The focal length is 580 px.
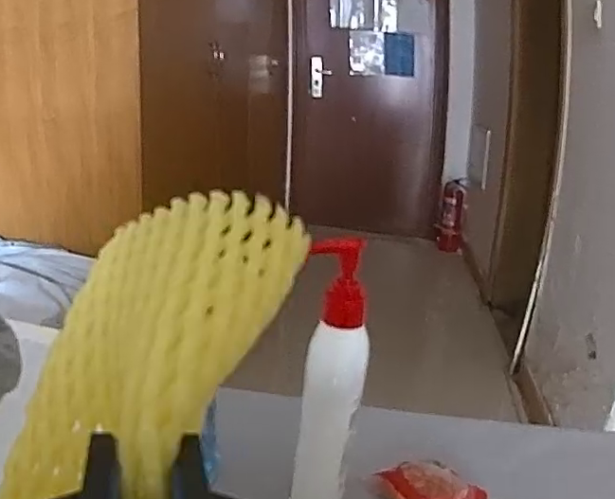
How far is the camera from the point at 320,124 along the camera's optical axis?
3.797 m

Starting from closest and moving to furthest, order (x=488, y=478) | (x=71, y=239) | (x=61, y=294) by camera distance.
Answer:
(x=488, y=478) → (x=61, y=294) → (x=71, y=239)

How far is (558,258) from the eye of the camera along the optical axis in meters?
1.896

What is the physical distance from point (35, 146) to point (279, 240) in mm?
1471

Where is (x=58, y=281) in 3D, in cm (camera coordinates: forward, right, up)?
(131.2, -59.9, -7.4)

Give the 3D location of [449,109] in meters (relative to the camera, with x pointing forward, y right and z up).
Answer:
(3.677, 0.965, 0.908)

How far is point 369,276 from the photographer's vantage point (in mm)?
3125

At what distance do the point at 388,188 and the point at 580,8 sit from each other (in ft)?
7.438

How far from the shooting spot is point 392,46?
3605 millimetres

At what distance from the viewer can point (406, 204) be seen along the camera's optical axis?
12.765 feet

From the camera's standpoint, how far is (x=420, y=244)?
149.41 inches

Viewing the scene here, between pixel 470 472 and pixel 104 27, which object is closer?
pixel 470 472

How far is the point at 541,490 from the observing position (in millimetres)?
434

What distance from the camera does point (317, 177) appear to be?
3.897 m

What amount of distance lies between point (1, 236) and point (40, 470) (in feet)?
5.262

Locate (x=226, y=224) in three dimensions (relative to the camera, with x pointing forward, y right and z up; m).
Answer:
(0.145, -0.020, 0.006)

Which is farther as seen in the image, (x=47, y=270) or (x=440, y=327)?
(x=440, y=327)

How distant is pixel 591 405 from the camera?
1431 millimetres

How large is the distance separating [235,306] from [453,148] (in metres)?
3.817

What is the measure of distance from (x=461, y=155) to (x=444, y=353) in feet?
5.940

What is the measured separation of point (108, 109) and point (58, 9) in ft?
0.982

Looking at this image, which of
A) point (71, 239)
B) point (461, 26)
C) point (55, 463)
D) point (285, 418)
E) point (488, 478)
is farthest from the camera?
point (461, 26)

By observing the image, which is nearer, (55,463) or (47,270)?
(55,463)
